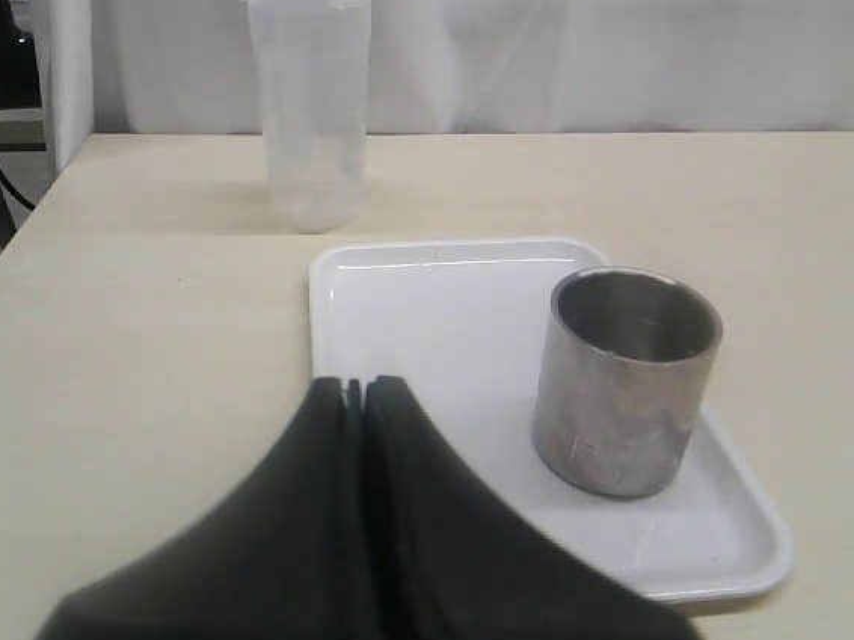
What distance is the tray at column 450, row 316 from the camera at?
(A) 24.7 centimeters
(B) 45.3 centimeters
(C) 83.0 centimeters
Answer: B
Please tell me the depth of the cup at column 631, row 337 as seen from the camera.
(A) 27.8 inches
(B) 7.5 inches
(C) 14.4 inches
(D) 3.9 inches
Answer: C
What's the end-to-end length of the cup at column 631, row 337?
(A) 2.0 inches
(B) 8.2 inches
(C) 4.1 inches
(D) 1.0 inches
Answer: C
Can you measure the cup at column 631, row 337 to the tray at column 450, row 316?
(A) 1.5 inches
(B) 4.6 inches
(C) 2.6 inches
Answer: B
